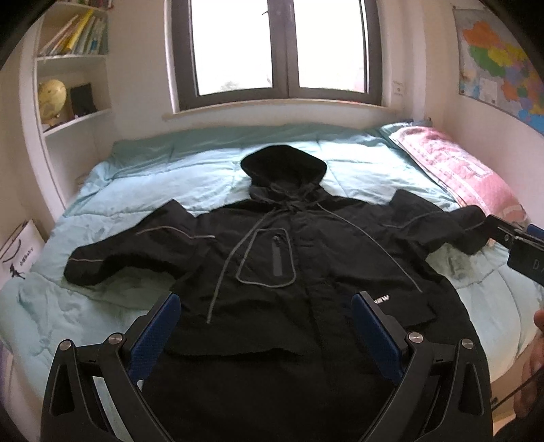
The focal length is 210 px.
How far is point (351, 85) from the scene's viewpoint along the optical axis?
106.4cm

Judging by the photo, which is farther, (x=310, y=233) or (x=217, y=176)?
(x=217, y=176)

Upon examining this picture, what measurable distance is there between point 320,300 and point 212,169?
0.701m

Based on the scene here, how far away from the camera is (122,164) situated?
0.962 meters

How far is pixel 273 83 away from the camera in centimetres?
104.9

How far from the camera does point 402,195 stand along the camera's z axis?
526 mm

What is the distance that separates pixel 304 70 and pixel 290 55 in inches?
5.32

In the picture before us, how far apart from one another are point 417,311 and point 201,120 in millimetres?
1264

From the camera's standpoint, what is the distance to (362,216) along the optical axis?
1.769ft

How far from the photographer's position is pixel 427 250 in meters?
0.366

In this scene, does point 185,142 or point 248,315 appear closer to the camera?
point 248,315

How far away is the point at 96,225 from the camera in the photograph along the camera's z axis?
1.924 ft

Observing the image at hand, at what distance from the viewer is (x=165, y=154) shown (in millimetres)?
1009

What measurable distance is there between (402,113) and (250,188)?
1175 millimetres

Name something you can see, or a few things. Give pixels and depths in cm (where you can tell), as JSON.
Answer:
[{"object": "black hooded jacket", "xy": [272, 272], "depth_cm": 39.9}, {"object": "window", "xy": [282, 51]}, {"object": "pale green quilt", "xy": [203, 169], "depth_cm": 83.6}]

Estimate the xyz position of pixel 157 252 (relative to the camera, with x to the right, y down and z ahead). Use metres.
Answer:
(-0.226, 0.044, 0.382)

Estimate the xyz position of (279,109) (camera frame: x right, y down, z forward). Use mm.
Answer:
(58, -664, 1012)

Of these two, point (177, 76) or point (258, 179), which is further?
point (177, 76)
